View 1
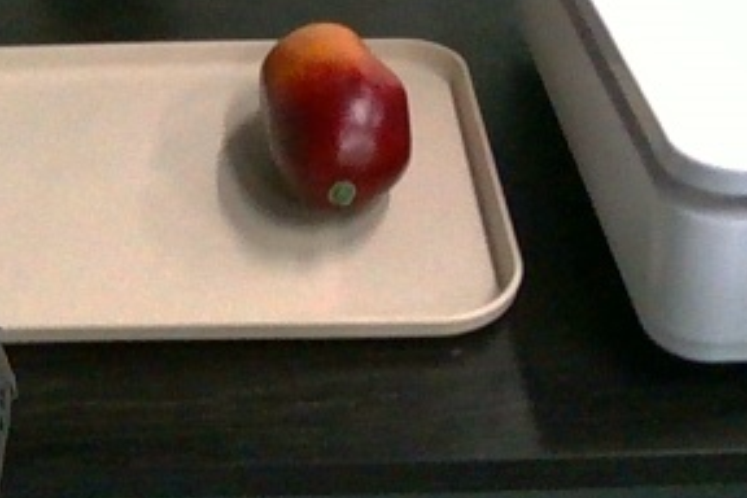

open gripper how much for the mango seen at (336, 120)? 59 mm
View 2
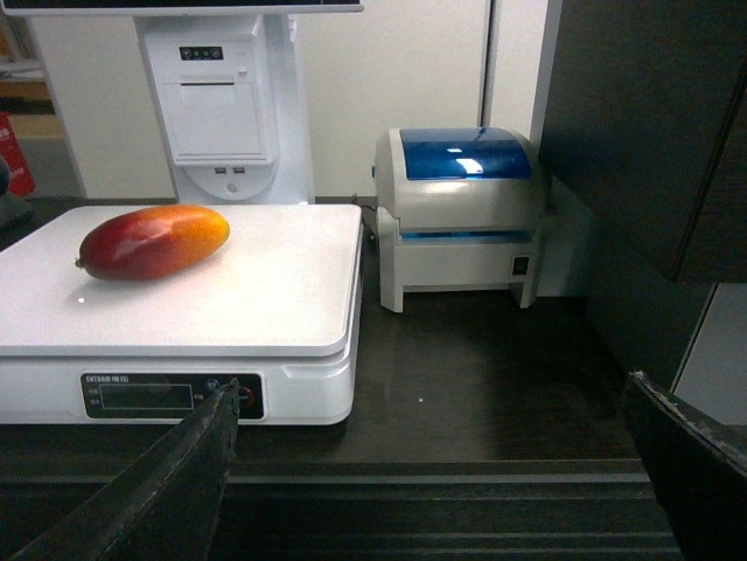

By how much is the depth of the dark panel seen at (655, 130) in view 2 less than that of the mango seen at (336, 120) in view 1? 146 mm
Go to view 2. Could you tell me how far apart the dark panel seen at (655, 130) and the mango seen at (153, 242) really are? 362 mm
